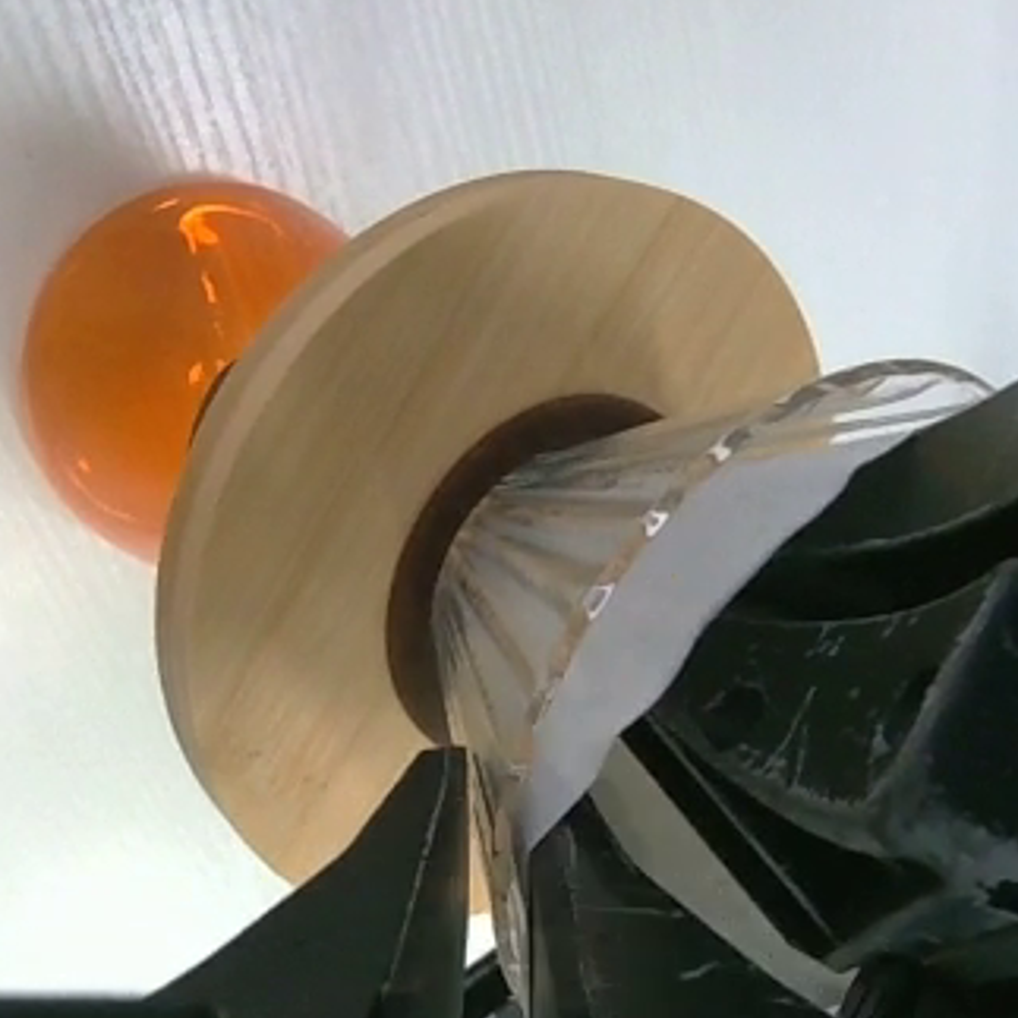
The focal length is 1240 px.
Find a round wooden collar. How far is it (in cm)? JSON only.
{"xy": [521, 291], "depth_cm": 16.5}
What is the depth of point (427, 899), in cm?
9.8
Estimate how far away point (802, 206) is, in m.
0.38
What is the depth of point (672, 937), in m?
0.09
